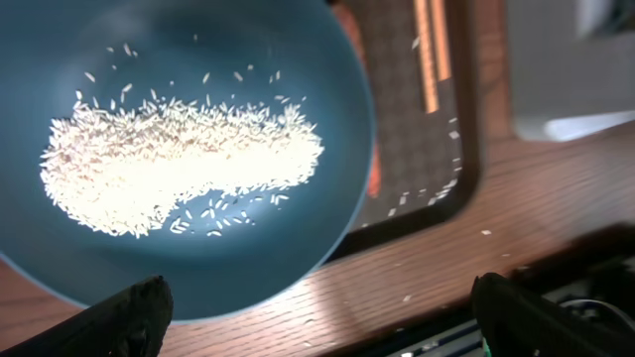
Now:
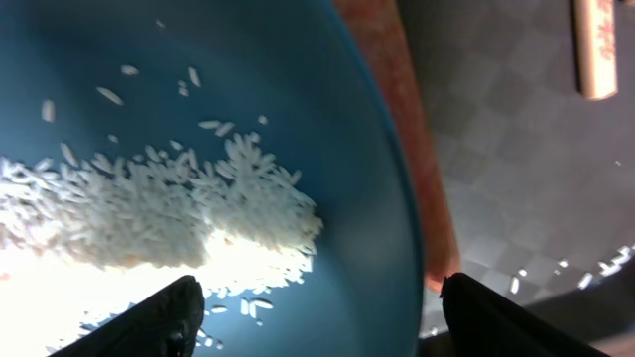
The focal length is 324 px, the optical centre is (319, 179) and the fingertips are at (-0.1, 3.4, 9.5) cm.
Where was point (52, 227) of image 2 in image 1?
[191, 134]
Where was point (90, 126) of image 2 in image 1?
[224, 88]
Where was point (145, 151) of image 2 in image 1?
[246, 104]
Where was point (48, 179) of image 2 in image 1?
[192, 111]
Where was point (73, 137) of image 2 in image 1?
[214, 92]
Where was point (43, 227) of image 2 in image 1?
[186, 133]
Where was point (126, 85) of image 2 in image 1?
[245, 73]
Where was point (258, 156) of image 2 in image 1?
[297, 115]
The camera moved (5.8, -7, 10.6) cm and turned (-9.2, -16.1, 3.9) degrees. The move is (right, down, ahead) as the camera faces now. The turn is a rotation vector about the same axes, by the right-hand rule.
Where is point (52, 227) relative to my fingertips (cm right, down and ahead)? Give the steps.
Match in image 1: (191, 134)
Lens distortion: small
Corrected for the turn = (191, 134) rotated by (9.2, 16.1, -3.9) degrees = (281, 90)
Disparity in x = 281 − 52 = 229 px
Pixels from centre = 281 − 319 = -38 px
Depth = (focal length × move right − pixels from centre × move ahead) / disparity = (324 × 5.8 − (-38) × 10.6) / 229 = (1879.2 − (-402.8)) / 229 = 2282 / 229 = 10.0 cm
Right of the camera ≈ -8.4 cm
Down from the camera ≈ 1.5 cm
Offset = (right, down, depth) − fingertips = (-8.4, 1.5, 10.0) − (-0.1, 3.4, 9.5) = (-8.3, -1.9, 0.5) cm
Would closing now pinch that exact spot? no
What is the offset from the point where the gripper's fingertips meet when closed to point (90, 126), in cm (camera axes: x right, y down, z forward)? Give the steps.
Match in image 1: (224, 88)
Lens distortion: small
Corrected for the turn = (224, 88) rotated by (9.2, 16.1, -3.9) degrees = (307, 38)
Disparity in x = 307 − 90 = 217 px
Pixels from centre = 307 − 319 = -12 px
Depth = (focal length × move right − pixels from centre × move ahead) / disparity = (324 × 5.8 − (-12) × 10.6) / 217 = (1879.2 − (-127.2)) / 217 = 2006.4 / 217 = 9.2 cm
Right of the camera ≈ -6.7 cm
Down from the camera ≈ -1.5 cm
Offset = (right, down, depth) − fingertips = (-6.7, -1.5, 9.2) − (-0.1, 3.4, 9.5) = (-6.6, -4.9, -0.3) cm
Would closing now pinch that exact spot? no
